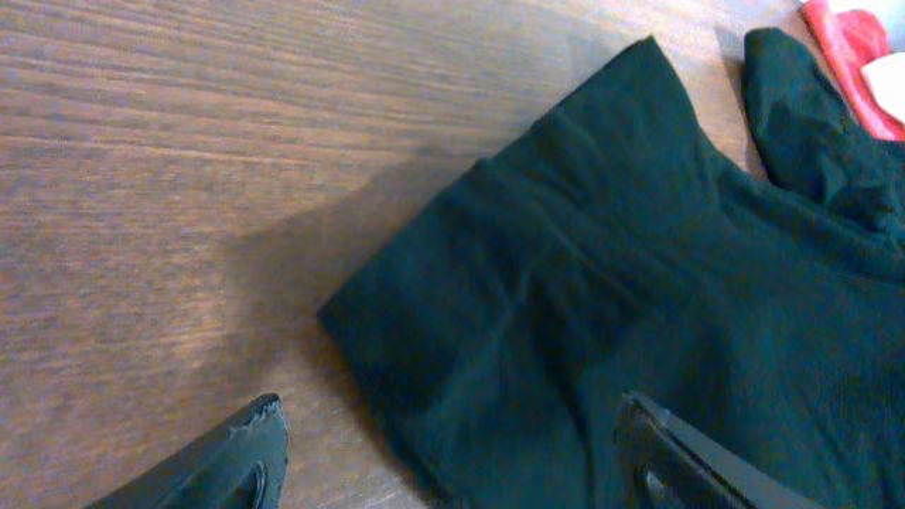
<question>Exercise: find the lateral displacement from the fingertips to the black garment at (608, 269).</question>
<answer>66 mm right</answer>
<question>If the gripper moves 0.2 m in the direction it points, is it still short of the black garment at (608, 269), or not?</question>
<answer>no</answer>
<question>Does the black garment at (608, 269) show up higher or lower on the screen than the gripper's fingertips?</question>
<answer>higher</answer>
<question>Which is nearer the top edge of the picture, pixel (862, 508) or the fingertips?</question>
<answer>the fingertips</answer>
